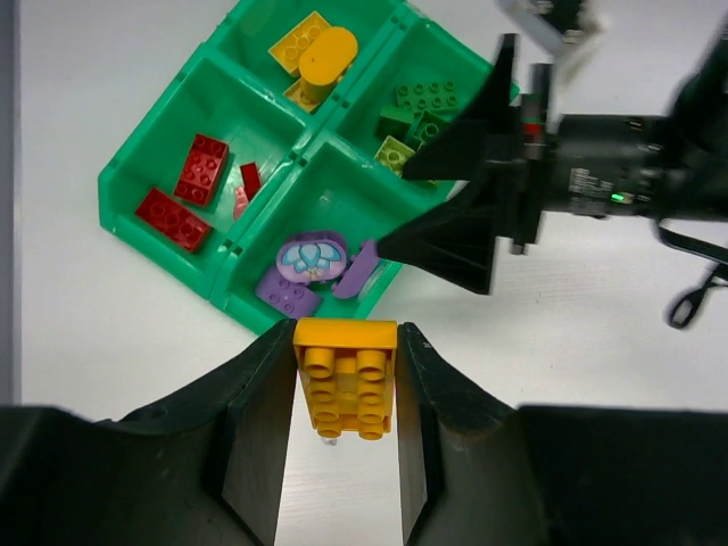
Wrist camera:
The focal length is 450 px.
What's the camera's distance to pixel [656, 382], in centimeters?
46.0
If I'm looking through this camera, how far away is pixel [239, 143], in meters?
0.437
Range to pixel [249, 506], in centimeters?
8.6
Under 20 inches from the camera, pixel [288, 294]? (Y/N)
Y.
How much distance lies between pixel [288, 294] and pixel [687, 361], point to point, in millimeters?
422
